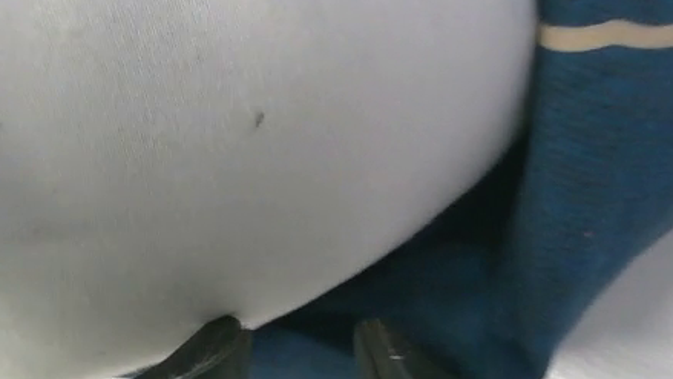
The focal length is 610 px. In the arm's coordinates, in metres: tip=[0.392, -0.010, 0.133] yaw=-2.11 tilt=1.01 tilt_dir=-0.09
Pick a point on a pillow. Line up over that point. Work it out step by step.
Pillow: at (177, 103)
Where the gripper would land: (485, 292)
Error right in the image ≈ 0.009 m (measured parallel to the ground, though from here the point appears left of the landing spot)
Error up in the image ≈ 0.043 m
Image right, in the arm's axes = (cos(yaw), sin(yaw)) = (cos(-2.11), sin(-2.11)) = (-0.513, -0.858)
Image up, in the arm's axes = (-sin(yaw), cos(yaw)) = (0.858, -0.513)
Move = error right × image right + error up × image up = 0.009 × (-0.513, -0.858) + 0.043 × (0.858, -0.513) = (0.032, -0.030) m
New position = tip + move = (0.392, -0.010) + (0.032, -0.030) = (0.424, -0.040) m
Distance to move = √(0.032² + (-0.030)²) = 0.044 m
Lined up already (within 0.02 m)? 0.044 ≥ 0.02, so no
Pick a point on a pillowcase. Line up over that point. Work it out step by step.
Pillowcase: at (621, 164)
Where the gripper would land: (485, 292)
Error right in the image ≈ 0.068 m
Error up in the image ≈ 0.037 m
Image right, in the arm's axes = (cos(yaw), sin(yaw)) = (cos(-2.11), sin(-2.11)) = (-0.513, -0.858)
Image up, in the arm's axes = (-sin(yaw), cos(yaw)) = (0.858, -0.513)
Move = error right × image right + error up × image up = 0.068 × (-0.513, -0.858) + 0.037 × (0.858, -0.513) = (-0.003, -0.077) m
New position = tip + move = (0.392, -0.010) + (-0.003, -0.077) = (0.389, -0.087) m
Distance to move = √((-0.003)² + (-0.077)²) = 0.077 m
Lined up already (within 0.02 m)? 0.077 ≥ 0.02, so no
